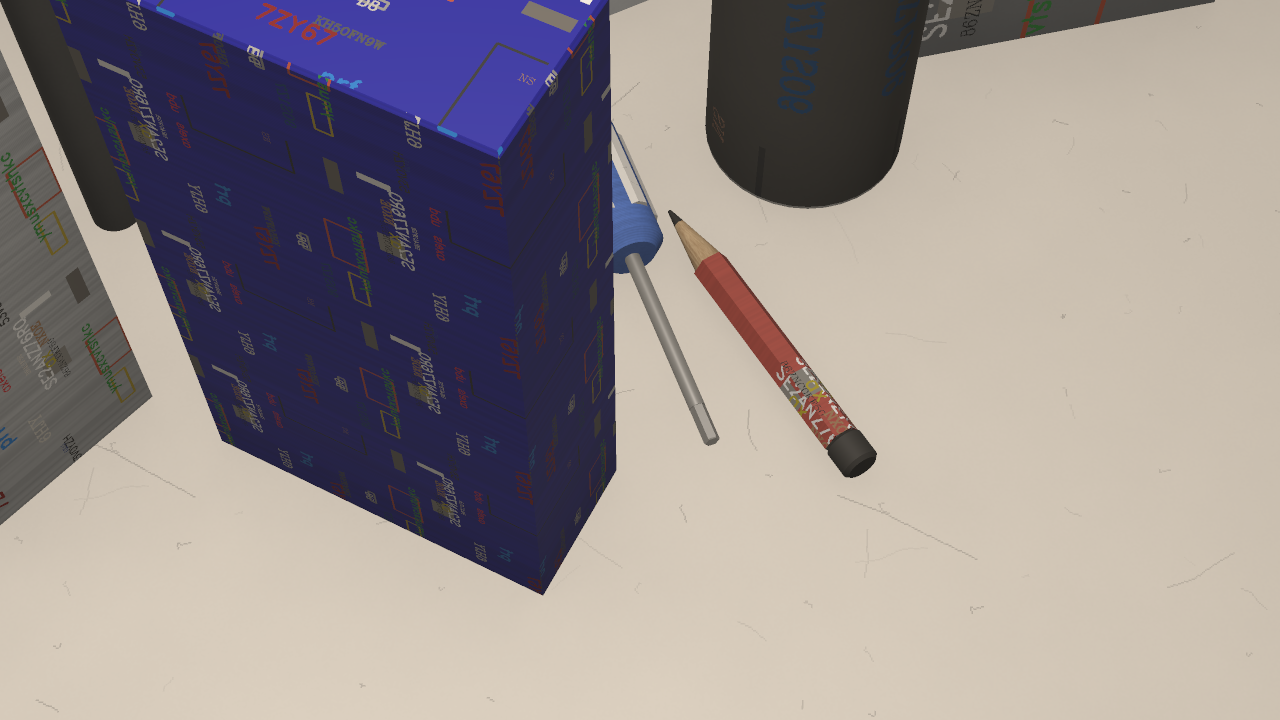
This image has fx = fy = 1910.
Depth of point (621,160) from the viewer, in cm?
49.4
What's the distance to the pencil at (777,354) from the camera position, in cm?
47.6
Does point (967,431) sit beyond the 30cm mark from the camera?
Yes
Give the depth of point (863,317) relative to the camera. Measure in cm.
49.3
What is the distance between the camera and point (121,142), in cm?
36.4
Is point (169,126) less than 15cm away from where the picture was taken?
No
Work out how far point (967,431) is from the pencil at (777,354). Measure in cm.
5.1
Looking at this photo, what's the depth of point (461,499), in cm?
42.8
